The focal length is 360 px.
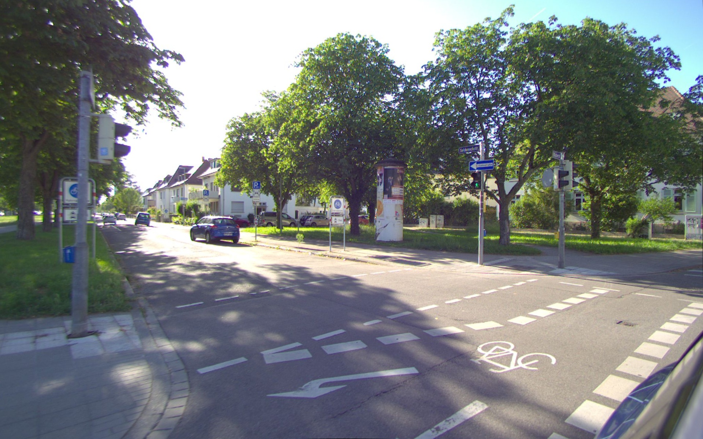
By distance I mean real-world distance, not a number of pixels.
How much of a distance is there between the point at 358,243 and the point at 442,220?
1006 inches

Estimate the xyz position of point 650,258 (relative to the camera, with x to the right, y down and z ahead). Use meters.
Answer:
(10.25, 1.40, 12.28)

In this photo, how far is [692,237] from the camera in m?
19.9

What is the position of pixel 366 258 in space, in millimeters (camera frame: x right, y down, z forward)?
(648, 1401, 12183)

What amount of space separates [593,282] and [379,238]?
420 inches

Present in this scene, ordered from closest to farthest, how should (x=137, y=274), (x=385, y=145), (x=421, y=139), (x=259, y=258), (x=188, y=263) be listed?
(x=137, y=274) < (x=188, y=263) < (x=259, y=258) < (x=421, y=139) < (x=385, y=145)

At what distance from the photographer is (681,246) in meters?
16.1

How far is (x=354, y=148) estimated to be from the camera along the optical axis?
69.8 feet

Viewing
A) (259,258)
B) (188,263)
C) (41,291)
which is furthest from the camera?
(259,258)

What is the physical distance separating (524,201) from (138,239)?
31.1 m

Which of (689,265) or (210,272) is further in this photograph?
(689,265)

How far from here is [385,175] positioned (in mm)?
17867

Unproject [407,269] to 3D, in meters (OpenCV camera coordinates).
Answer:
(1.66, 1.43, 10.00)

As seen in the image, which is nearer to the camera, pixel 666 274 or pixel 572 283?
pixel 572 283

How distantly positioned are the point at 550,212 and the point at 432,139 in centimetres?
2266

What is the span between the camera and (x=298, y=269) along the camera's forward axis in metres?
9.67

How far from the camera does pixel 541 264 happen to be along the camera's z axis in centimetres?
1088

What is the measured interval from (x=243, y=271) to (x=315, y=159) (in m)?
12.1

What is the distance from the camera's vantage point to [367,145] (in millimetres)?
20856

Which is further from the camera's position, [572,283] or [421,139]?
[421,139]

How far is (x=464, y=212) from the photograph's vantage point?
38991mm

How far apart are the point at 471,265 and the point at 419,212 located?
111ft

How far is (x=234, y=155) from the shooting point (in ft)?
106
